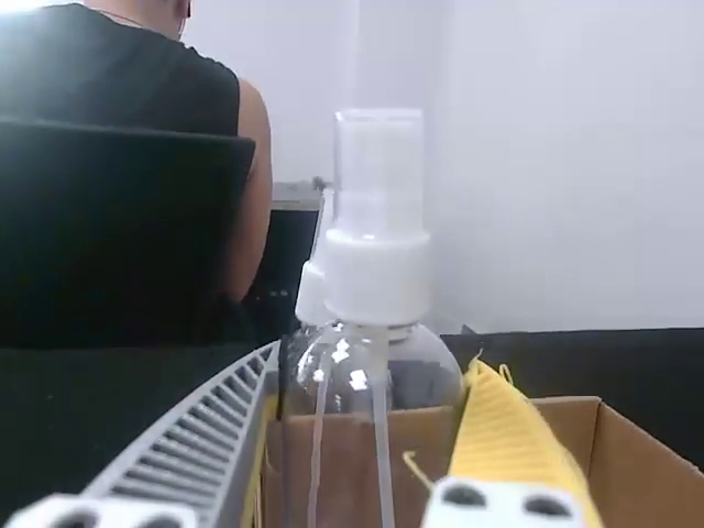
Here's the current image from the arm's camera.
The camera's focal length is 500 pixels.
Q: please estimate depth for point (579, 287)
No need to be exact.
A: Around 89 cm
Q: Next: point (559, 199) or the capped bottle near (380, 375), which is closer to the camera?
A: The capped bottle near (380, 375)
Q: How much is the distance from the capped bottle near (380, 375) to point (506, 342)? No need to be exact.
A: Around 36 cm
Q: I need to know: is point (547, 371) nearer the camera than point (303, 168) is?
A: Yes
